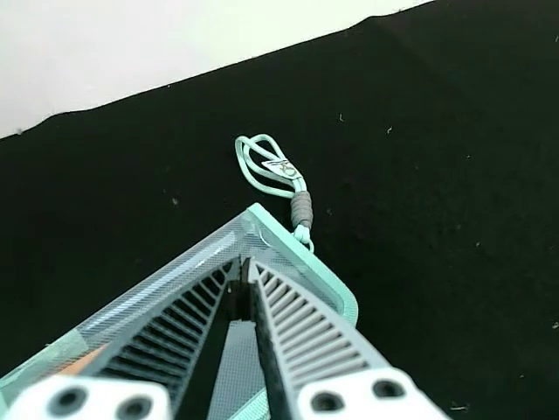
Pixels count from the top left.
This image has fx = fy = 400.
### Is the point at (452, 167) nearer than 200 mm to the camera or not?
No.

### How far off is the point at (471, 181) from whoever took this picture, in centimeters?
31.1 cm.

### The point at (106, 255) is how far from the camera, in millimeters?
302 mm.

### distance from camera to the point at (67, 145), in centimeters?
37.4 cm.

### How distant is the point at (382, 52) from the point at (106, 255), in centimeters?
32.4 cm.

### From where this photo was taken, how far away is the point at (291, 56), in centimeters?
42.2 cm.

